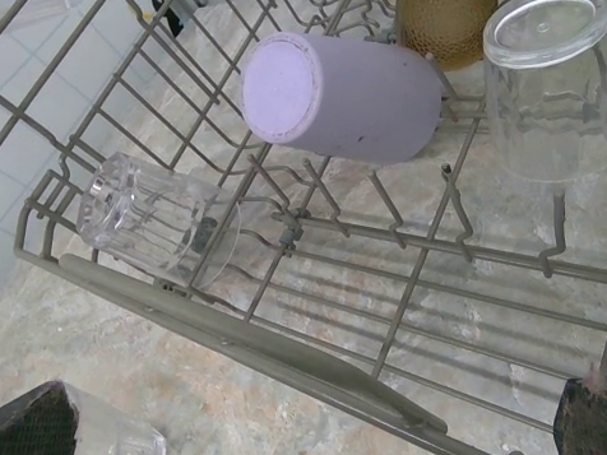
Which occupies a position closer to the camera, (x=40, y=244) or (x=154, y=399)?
(x=154, y=399)

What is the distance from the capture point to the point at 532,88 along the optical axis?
242 millimetres

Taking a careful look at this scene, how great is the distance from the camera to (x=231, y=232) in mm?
373

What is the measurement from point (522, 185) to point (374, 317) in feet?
0.45

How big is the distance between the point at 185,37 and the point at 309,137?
555mm

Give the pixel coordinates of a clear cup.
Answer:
(151, 219)

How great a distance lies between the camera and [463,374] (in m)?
0.29

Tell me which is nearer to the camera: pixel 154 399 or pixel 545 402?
pixel 545 402

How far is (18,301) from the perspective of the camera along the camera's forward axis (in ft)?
1.95

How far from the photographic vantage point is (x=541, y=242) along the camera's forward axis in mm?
312

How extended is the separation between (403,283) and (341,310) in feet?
0.16

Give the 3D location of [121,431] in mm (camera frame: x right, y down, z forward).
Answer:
(-124, 139, 337)

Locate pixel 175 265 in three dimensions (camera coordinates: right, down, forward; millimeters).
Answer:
(-93, 28, 361)

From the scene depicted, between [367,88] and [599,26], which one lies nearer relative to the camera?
[599,26]

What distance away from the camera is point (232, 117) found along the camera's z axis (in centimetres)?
56.4

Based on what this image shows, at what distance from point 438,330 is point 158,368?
0.782 feet

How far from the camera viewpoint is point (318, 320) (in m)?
0.36

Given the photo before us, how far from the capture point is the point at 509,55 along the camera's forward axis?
0.24 metres

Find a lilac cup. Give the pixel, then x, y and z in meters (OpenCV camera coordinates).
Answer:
[343,97], at (0.022, -0.071, 0.273)
